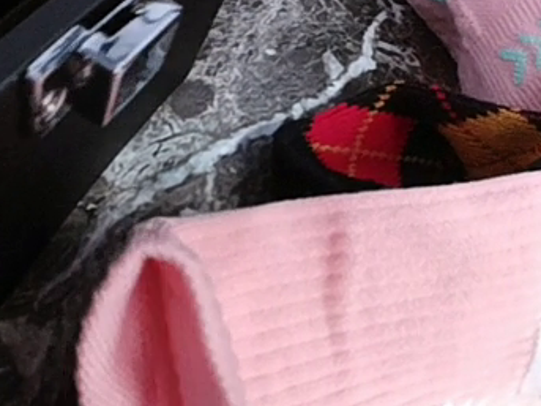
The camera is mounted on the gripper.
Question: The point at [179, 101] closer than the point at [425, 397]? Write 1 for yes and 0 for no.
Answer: 0

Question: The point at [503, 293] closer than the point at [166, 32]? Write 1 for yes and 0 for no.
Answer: 0

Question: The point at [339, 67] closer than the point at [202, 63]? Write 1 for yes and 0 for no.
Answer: 0

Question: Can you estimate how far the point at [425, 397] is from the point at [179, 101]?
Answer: about 106 mm

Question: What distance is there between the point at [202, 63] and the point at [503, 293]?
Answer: about 111 mm

